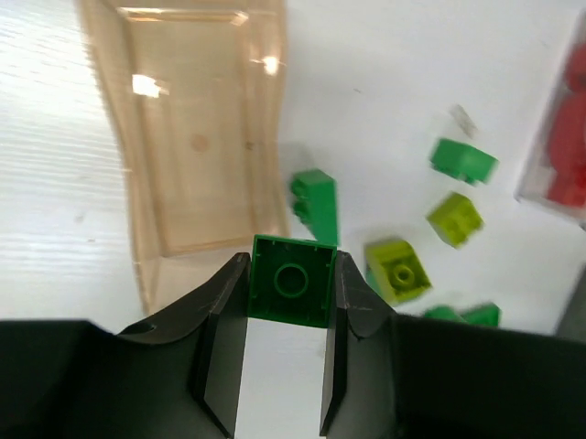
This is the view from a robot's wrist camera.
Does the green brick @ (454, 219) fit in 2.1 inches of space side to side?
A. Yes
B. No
A
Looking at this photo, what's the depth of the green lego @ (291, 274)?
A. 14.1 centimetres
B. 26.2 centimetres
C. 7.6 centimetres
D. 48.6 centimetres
A
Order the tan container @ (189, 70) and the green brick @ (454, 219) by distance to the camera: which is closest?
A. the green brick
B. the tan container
B
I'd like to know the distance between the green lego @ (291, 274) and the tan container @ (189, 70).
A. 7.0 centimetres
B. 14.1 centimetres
B
